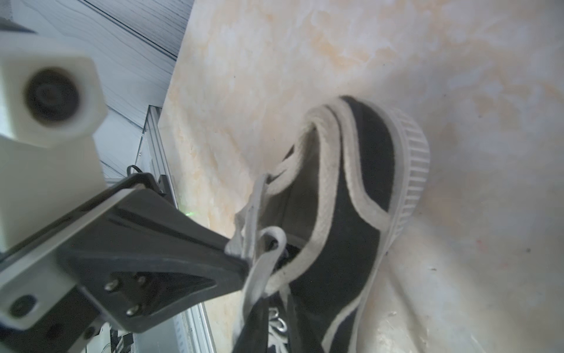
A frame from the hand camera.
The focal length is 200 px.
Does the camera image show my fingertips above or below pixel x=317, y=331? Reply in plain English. In the camera image, the fingertips are above pixel x=317, y=331.
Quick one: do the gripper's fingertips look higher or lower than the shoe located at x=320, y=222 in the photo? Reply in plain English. In the photo, the gripper's fingertips appear lower than the shoe located at x=320, y=222.
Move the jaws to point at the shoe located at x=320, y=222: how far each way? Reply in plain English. Shift 0.6 inches to the right and 1.6 inches up.
